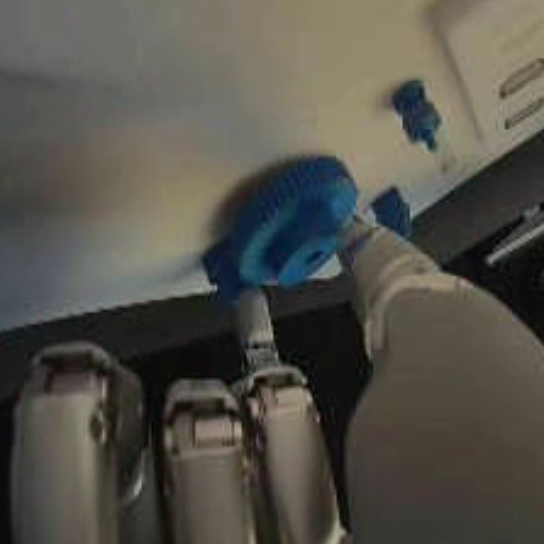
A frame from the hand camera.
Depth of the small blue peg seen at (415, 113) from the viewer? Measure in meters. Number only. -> 0.109
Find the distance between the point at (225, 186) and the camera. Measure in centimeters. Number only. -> 12.5
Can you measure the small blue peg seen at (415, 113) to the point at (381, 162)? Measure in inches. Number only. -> 1.8
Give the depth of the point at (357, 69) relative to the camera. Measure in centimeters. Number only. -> 9.7
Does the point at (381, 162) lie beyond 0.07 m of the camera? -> Yes
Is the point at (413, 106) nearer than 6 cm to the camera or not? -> No
